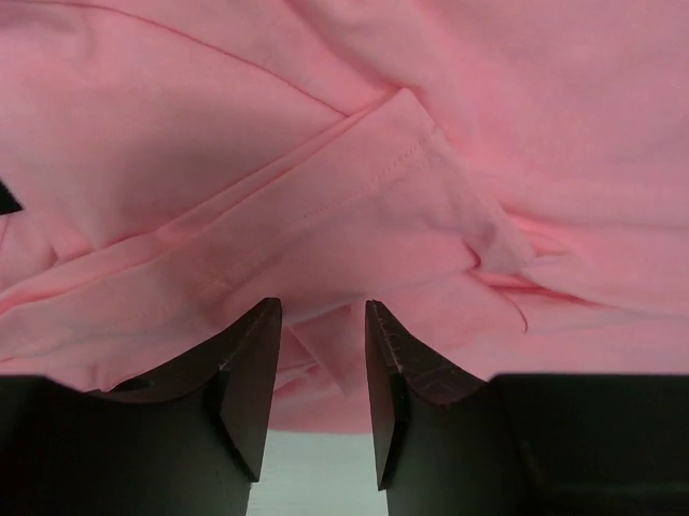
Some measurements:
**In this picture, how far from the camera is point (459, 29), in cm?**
Around 13.2 centimeters

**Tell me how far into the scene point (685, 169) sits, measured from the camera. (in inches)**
Around 6.2 inches

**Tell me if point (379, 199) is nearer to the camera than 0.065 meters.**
No

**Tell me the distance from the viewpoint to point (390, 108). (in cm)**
Around 13.8 centimeters

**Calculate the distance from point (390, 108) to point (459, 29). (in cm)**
Around 3.2 centimeters

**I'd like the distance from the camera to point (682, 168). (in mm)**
Around 157 millimeters

